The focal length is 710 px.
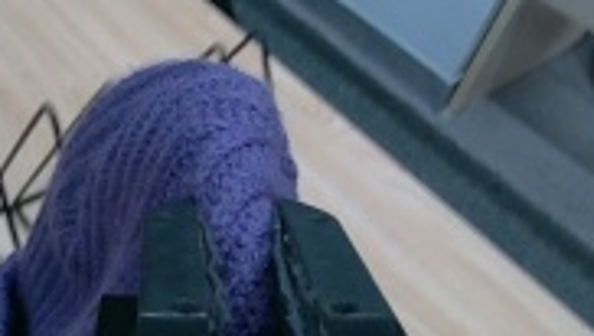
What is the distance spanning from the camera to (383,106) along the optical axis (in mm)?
1645

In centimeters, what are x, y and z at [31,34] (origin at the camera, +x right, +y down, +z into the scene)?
(-23.1, -11.7, 59.6)

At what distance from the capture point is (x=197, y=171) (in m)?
0.11

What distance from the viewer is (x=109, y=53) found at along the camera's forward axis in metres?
0.60

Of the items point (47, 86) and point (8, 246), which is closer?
point (8, 246)

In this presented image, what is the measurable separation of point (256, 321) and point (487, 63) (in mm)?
1599

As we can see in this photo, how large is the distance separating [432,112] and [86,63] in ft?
3.87

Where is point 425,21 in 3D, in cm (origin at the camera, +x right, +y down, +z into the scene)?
(26.9, -31.6, 162.8)

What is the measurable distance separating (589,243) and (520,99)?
1.403ft

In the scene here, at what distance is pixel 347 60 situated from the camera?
173.3 cm

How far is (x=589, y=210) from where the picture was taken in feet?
5.15

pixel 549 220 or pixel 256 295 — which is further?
pixel 549 220

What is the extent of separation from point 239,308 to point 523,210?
149.8cm

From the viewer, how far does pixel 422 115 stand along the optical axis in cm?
165.4

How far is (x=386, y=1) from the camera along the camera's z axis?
5.505 feet

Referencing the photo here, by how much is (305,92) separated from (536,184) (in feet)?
3.51

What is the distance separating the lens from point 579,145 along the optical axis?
1720mm

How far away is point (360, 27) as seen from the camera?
68.52 inches

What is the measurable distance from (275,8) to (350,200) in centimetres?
135.6

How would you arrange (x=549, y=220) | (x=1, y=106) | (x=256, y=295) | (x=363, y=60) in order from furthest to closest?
(x=363, y=60) > (x=549, y=220) > (x=1, y=106) > (x=256, y=295)

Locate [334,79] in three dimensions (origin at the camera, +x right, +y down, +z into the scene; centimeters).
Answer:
(7.7, -19.9, 166.9)

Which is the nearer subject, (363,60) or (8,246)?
(8,246)

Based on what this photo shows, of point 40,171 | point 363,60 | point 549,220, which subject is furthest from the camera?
point 363,60
